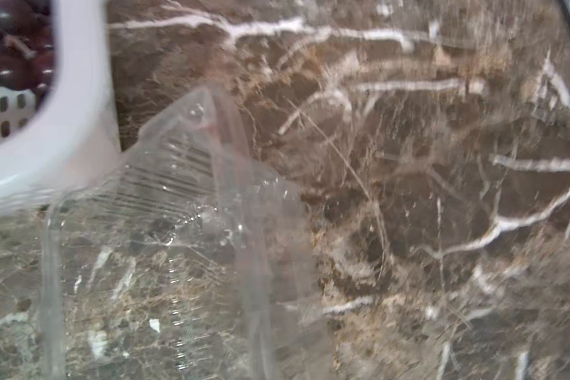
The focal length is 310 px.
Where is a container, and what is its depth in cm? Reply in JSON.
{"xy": [182, 311], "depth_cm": 18.7}
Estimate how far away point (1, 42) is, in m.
0.164
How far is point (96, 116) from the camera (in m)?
0.102
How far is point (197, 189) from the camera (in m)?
0.203
